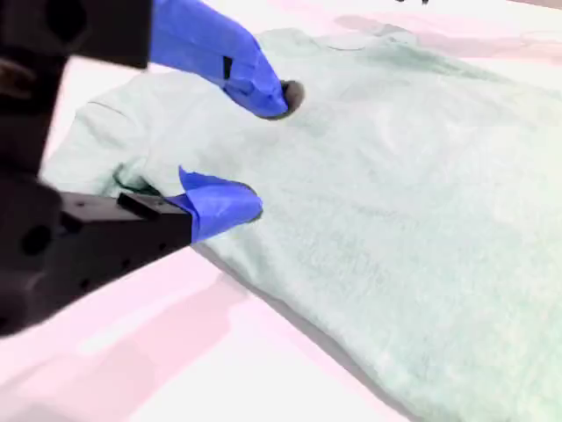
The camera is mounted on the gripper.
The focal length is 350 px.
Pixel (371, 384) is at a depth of 5 centimeters.
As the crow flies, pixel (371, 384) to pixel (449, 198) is 5 centimeters.
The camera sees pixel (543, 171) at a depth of 8 centimeters.
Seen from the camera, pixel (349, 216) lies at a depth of 8 centimeters.
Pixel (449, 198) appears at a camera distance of 8 centimeters.
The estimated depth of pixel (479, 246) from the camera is 7 centimeters.
